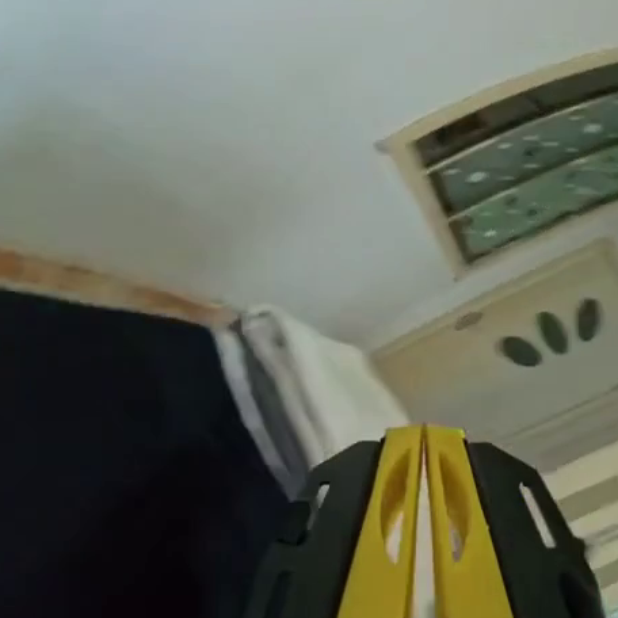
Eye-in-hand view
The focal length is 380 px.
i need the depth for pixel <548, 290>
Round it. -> Pixel <548, 290> appears at a camera distance of 2.62 metres.
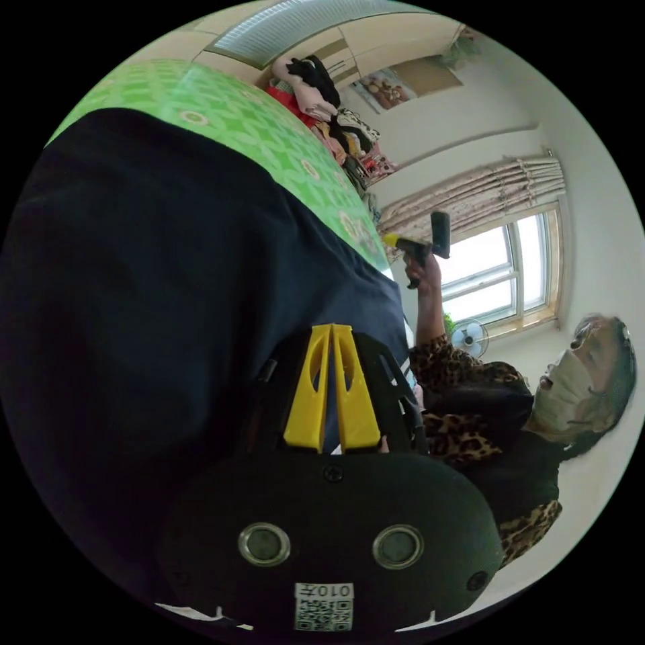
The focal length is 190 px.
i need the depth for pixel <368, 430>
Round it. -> Pixel <368, 430> appears at a camera distance of 0.06 metres.
